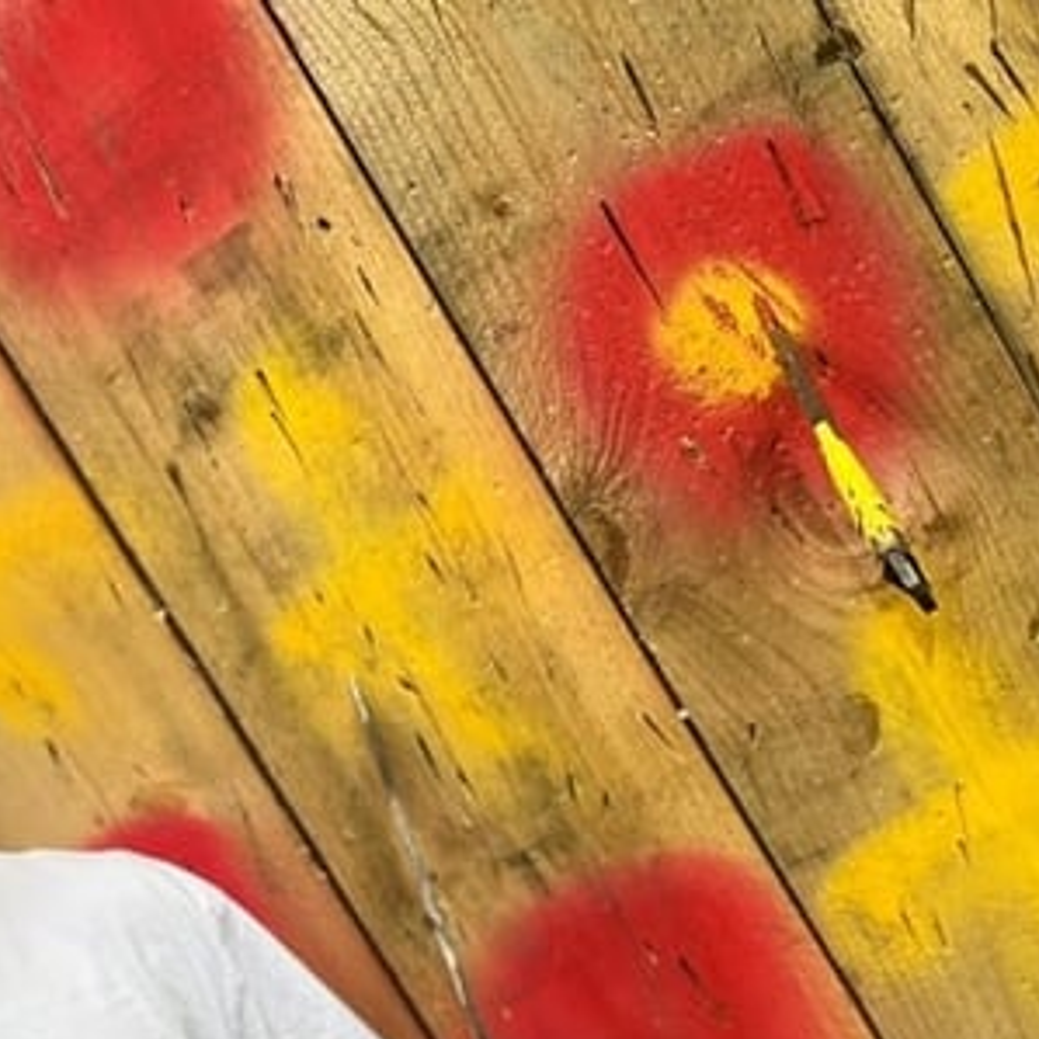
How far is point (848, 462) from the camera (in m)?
1.49
